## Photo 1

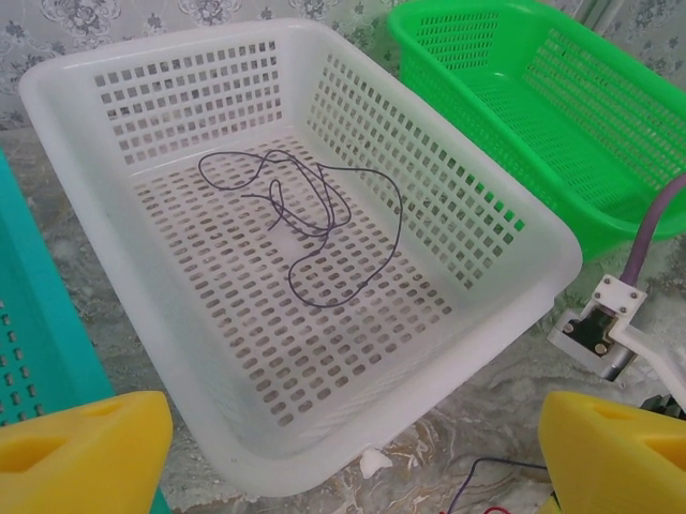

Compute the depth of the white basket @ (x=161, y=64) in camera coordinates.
35.3 cm
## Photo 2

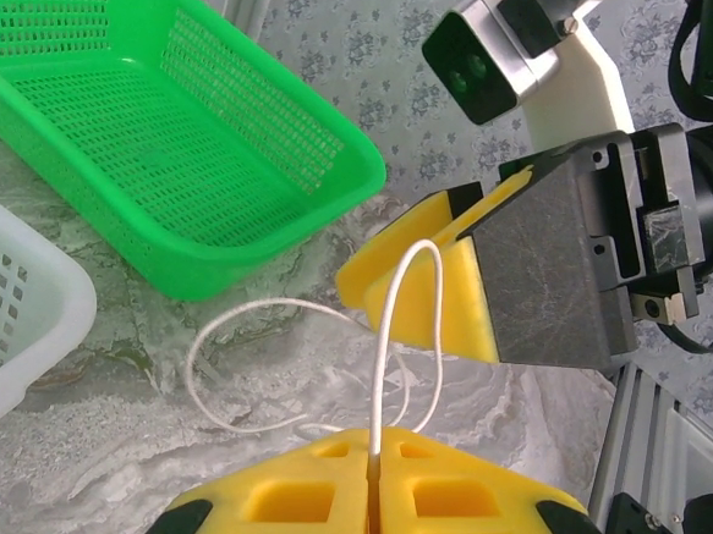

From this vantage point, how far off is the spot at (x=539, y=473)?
42.5 cm
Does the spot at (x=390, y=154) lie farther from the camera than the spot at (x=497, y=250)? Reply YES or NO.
YES
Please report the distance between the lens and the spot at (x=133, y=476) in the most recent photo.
28.8 cm
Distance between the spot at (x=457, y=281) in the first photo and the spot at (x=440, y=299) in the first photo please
2.1 cm
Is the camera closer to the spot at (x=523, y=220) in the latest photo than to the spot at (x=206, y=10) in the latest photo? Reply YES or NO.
YES
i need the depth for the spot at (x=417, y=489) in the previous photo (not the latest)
27.3 cm
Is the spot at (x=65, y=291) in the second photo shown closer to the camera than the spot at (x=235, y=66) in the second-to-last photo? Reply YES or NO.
YES
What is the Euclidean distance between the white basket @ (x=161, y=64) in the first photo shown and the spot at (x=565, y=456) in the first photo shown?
39.4 cm
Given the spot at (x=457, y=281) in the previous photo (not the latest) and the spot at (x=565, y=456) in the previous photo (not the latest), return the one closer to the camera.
the spot at (x=565, y=456) in the previous photo (not the latest)
